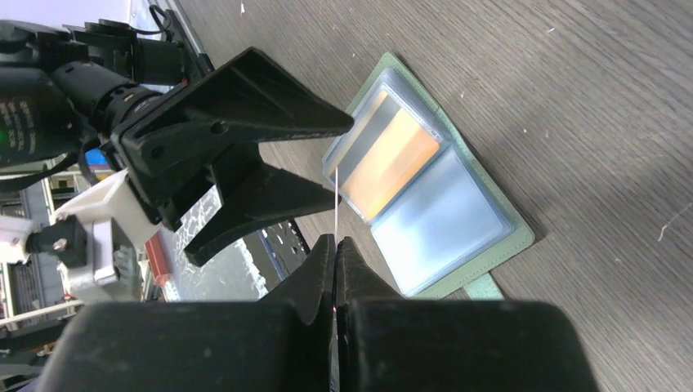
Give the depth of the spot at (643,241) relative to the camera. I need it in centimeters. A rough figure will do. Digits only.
16
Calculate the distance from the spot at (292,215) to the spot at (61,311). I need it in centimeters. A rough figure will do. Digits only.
382
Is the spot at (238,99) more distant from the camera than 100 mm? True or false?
true
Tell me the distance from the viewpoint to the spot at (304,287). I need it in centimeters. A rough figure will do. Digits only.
9
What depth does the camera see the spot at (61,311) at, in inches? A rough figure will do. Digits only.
121
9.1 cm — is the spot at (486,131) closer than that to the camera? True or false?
false
